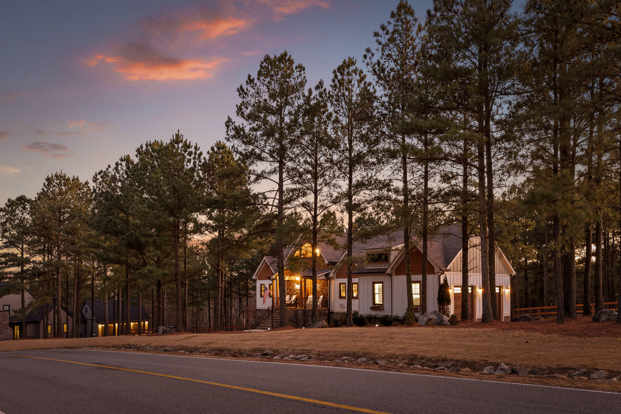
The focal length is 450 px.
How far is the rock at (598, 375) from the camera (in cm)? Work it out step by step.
Edges: (589, 375), (606, 376)
Actual size: about 33.1 cm
Size in pixels = sqrt((606 - 589)^2 + (376 - 375)^2) = 17 px
Depth = focal length * actual size / size in pixels = 450 * 33.1 / 17 = 876.2 cm
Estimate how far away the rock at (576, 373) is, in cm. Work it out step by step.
Edges: (568, 373), (587, 372)
Actual size: about 40.1 cm
Size in pixels = sqrt((587 - 568)^2 + (373 - 372)^2) = 19 px
Depth = focal length * actual size / size in pixels = 450 * 40.1 / 19 = 949.7 cm
